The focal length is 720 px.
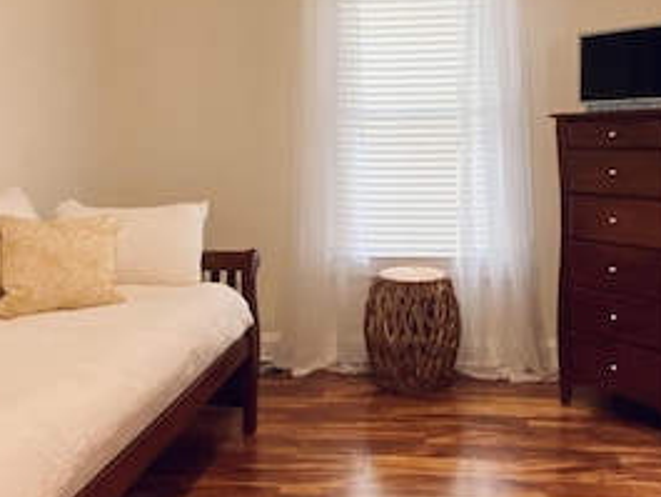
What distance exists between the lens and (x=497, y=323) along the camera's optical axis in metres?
3.46

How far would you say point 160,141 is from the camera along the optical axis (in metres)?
3.75

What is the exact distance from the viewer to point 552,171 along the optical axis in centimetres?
341

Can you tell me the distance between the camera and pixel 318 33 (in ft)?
11.3

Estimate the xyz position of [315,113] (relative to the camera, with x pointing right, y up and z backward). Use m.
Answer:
(-0.06, 0.67, -3.48)

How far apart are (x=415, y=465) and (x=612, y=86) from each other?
1705 millimetres

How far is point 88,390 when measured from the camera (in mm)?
1756

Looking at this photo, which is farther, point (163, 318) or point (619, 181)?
point (619, 181)

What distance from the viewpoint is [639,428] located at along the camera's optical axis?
2.84 m

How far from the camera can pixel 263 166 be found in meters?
3.66

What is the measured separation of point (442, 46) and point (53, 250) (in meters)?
1.96

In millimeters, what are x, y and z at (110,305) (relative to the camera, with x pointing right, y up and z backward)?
(-721, -175, -2495)

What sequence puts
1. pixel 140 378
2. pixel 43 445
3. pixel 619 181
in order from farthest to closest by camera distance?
pixel 619 181
pixel 140 378
pixel 43 445

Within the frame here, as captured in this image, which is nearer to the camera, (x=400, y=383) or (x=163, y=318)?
(x=163, y=318)

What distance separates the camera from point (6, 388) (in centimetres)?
171

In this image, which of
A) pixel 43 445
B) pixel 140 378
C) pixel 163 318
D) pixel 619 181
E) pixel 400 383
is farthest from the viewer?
pixel 400 383

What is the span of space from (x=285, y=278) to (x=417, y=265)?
68cm

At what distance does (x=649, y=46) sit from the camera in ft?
8.95

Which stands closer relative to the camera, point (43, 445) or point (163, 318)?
point (43, 445)

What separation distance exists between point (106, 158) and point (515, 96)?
209 cm

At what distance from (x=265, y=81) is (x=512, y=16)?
4.12 ft

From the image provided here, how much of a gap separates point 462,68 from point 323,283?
124 centimetres

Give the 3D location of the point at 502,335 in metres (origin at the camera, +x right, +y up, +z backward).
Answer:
(0.83, -0.40, -3.47)
